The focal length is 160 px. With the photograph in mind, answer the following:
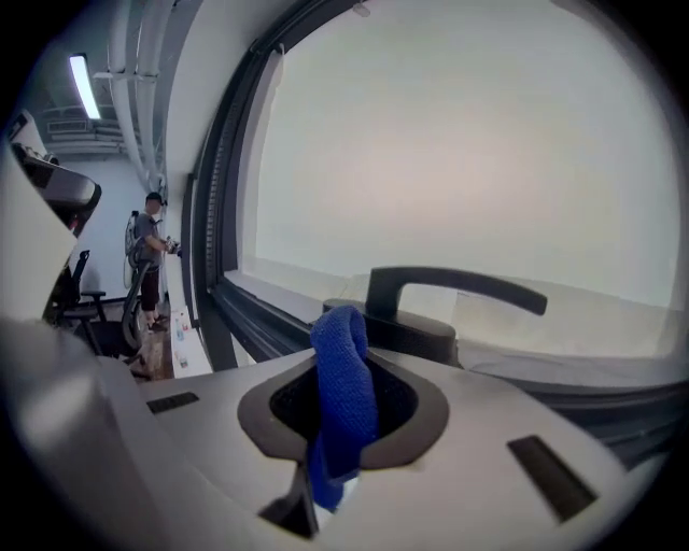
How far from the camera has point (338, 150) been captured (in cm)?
17.3

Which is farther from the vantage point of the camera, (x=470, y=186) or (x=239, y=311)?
(x=239, y=311)

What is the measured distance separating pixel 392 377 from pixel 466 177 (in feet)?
0.496

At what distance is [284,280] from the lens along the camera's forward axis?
26.0 centimetres

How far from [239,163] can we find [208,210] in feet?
0.462

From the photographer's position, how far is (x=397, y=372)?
0.070m

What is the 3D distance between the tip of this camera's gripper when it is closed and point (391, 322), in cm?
4.4

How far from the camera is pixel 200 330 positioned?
342 mm

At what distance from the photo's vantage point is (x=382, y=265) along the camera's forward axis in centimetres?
15.6

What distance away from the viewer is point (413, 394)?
0.056 m

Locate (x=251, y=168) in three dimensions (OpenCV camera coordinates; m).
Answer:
(-0.232, -0.250, 0.324)

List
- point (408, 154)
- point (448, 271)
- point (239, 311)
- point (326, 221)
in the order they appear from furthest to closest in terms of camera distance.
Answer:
point (239, 311) → point (326, 221) → point (408, 154) → point (448, 271)

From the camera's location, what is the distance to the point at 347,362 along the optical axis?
75 mm

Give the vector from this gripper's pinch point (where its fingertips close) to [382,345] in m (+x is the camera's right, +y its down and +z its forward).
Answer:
(0.035, 0.005, 0.011)

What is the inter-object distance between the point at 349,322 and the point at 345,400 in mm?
41

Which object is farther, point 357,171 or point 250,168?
point 250,168

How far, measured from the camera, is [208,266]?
314 mm

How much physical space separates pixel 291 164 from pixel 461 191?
0.246 metres

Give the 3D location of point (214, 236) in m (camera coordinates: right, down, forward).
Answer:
(-0.309, -0.082, 0.315)

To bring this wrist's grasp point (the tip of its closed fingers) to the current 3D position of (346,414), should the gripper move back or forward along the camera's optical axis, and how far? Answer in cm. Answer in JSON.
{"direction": "back", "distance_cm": 4.4}

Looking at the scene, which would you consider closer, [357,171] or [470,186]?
[470,186]

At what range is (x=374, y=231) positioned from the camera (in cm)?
15.8

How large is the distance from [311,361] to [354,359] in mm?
25

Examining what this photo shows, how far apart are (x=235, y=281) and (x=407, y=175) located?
34.6 centimetres

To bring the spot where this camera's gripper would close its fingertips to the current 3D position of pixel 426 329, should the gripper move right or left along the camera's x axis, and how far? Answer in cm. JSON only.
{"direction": "right", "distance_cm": 6.4}

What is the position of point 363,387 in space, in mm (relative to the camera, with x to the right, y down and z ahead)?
(8, 57, 69)

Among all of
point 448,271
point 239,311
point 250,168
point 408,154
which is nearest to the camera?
point 448,271
